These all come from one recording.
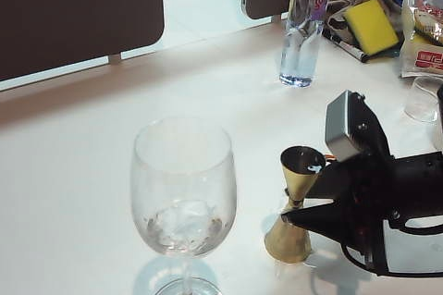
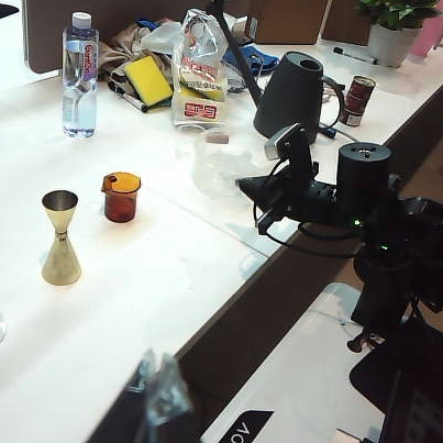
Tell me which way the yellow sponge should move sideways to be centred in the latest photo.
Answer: right
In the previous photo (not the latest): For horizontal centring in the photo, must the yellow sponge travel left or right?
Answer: left
